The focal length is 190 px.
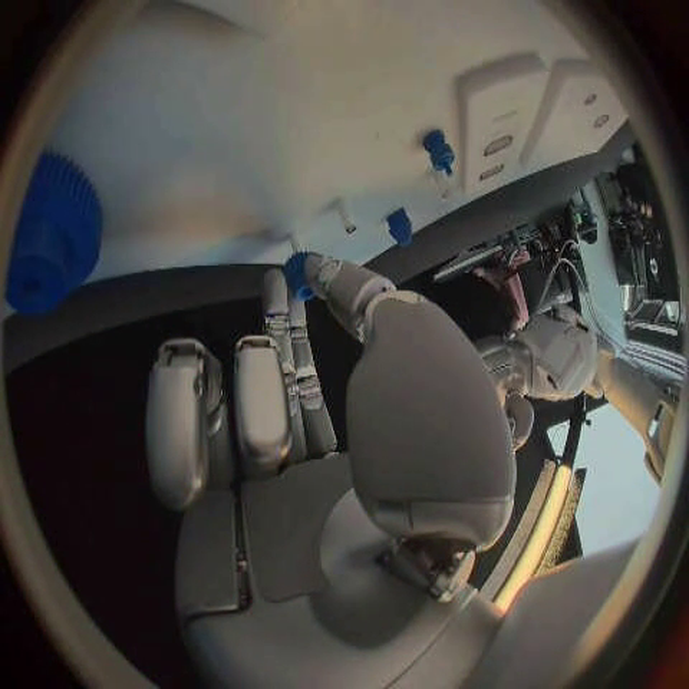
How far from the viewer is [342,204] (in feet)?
0.396

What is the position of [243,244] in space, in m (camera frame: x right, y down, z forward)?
(-0.065, -0.054, 0.116)

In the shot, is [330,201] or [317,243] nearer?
[330,201]

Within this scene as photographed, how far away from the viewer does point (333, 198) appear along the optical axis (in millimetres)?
113

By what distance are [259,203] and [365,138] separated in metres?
0.061

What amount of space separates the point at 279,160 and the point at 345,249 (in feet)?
0.448

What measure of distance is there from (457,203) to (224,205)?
0.221 metres

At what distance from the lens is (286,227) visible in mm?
122

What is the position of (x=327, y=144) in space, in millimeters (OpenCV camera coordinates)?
(-5, -74, 71)

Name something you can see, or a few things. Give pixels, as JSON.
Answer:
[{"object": "blue gear", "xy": [55, 228]}]

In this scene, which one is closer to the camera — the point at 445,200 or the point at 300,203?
the point at 300,203

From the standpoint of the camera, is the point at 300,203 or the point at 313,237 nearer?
the point at 300,203

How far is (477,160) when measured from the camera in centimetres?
9.2

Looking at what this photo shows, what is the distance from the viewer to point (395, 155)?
9.0cm

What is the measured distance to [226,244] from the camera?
4.20 inches

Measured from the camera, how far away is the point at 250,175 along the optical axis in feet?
0.230

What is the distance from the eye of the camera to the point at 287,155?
69mm

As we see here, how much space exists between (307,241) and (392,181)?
7.9cm
